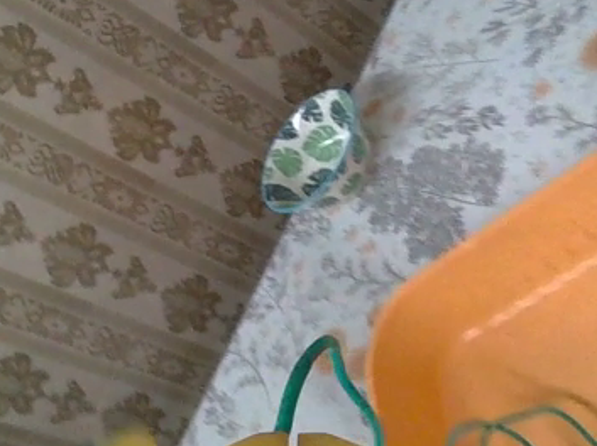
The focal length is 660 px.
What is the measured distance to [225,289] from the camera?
73.5 cm

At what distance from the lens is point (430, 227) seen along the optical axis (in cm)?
50.8

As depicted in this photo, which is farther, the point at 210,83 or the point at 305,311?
the point at 210,83

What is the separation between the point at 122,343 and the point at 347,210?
28.0 cm

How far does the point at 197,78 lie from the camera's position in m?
0.675

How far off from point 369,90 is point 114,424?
1.434 ft

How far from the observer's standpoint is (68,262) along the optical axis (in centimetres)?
64.2

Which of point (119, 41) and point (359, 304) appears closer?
point (359, 304)

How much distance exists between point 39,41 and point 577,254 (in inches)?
19.11

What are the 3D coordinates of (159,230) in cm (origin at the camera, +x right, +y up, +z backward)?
(-14.4, -0.8, -68.4)

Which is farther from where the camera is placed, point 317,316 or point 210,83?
point 210,83

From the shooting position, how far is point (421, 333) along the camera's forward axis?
1.366 feet

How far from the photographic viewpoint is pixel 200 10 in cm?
66.4

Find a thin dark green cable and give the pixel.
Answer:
[322, 350]

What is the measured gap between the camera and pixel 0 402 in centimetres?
63.2

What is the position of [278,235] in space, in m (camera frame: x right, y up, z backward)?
(-0.023, -0.014, -0.757)

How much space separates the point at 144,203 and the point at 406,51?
300 millimetres

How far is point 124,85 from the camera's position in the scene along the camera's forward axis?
2.098 ft
